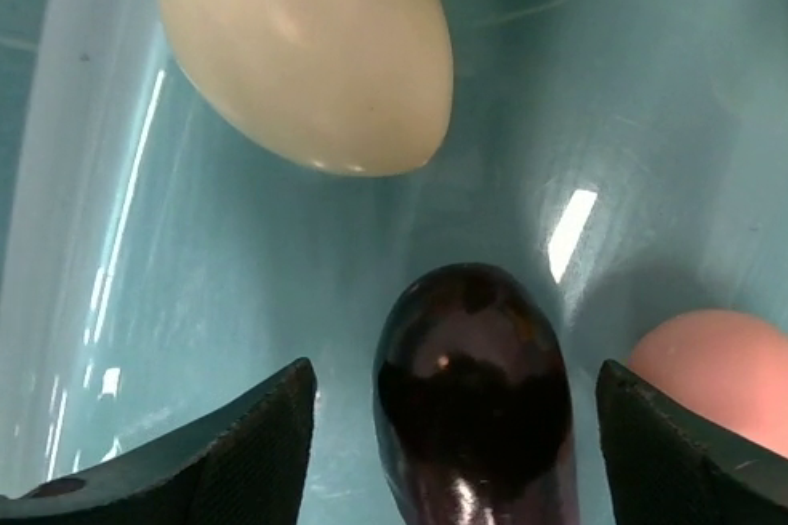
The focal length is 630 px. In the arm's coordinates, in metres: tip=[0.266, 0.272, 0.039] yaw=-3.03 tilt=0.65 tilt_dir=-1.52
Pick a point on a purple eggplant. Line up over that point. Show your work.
Purple eggplant: at (481, 444)
Spot straight below the gripper: (450, 407)
Offset right in the picture ≈ 0.006 m
Offset up in the picture ≈ -0.001 m
Picture right, in the arm's axes = (cos(yaw), sin(yaw)) = (cos(-3.03), sin(-3.03)) = (-0.994, -0.111)
Picture up, in the arm's axes = (-sin(yaw), cos(yaw)) = (0.111, -0.994)
Move = offset right * picture right + offset up * picture up = 0.006 * (-0.994, -0.111) + (-0.001) * (0.111, -0.994) = (-0.006, 0.000) m
Goal = tip + move = (0.266, 0.272) + (-0.006, 0.000) = (0.260, 0.272) m
Length of the move = sqrt((-0.006)^2 + 0.000^2) = 0.006 m
Lined up before the move (within 0.02 m)? 0.006 < 0.02, so yes
